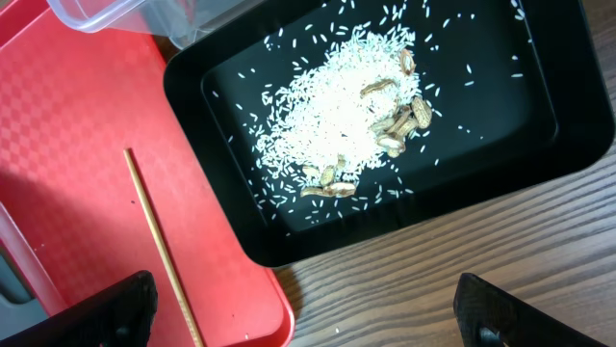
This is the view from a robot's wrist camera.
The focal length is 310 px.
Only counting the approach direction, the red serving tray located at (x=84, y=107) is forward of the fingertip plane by 23.2 centimetres.
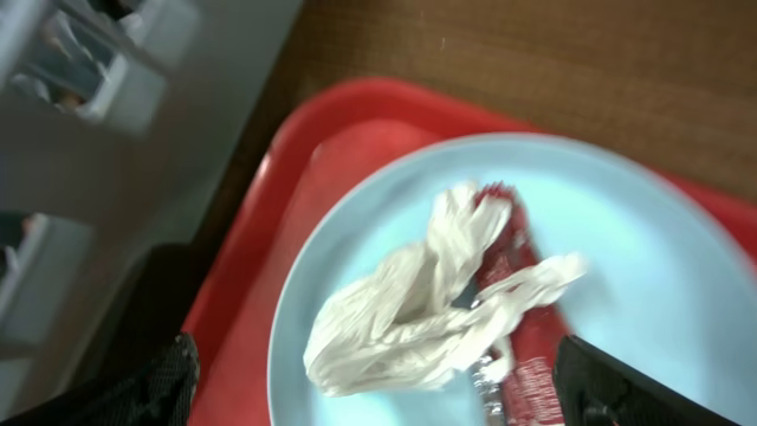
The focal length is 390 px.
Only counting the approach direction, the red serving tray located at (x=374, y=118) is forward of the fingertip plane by 11.4 centimetres.
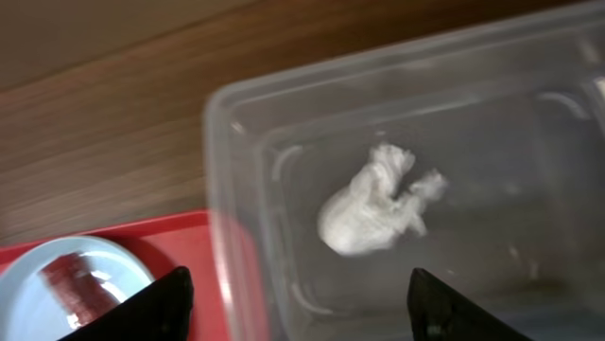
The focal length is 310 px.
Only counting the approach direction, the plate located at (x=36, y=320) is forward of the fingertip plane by 12.1 centimetres.
